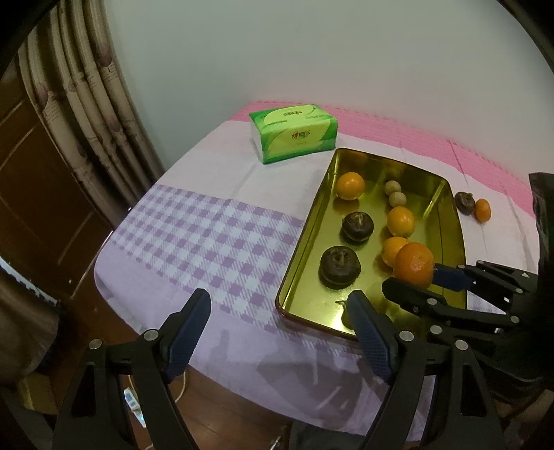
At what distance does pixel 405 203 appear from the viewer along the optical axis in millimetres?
245

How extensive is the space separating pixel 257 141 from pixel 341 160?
0.477 ft

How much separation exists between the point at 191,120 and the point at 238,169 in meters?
0.557

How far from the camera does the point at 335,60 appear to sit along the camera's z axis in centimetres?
36.7

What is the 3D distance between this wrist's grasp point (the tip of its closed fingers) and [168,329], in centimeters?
7.3

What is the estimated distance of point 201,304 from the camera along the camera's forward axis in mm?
99

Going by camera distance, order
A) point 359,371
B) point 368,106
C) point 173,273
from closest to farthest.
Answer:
point 359,371
point 173,273
point 368,106

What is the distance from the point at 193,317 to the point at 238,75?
64.6cm

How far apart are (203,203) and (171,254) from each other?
89 millimetres

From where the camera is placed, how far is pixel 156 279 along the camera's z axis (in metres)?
0.230

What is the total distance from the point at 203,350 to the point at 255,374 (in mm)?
58

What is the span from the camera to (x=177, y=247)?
25.5 cm

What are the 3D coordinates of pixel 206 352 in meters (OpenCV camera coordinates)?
(-0.071, 0.117, 0.180)

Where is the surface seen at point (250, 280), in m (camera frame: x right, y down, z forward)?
(-0.028, 0.049, 0.221)

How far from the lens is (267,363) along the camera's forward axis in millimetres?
172

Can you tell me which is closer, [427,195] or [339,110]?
[427,195]

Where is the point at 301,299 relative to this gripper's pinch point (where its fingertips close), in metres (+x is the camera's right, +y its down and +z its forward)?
(0.023, 0.029, 0.073)

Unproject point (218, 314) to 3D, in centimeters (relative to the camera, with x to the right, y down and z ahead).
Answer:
(-6.1, 8.1, 20.2)

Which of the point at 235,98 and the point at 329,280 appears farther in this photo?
the point at 235,98

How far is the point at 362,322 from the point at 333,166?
0.226 m

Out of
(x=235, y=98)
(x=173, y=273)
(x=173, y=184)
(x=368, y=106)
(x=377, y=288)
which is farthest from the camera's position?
(x=235, y=98)

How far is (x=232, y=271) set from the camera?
9.02 inches

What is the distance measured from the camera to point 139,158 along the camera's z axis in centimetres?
87.7

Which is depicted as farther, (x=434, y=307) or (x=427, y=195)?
(x=427, y=195)

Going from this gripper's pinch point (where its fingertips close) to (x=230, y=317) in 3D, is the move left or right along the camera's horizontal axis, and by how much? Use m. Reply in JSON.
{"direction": "left", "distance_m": 0.047}

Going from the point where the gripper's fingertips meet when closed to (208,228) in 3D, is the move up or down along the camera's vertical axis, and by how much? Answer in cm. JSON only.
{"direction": "up", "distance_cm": 4.2}

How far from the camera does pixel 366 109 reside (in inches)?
17.26
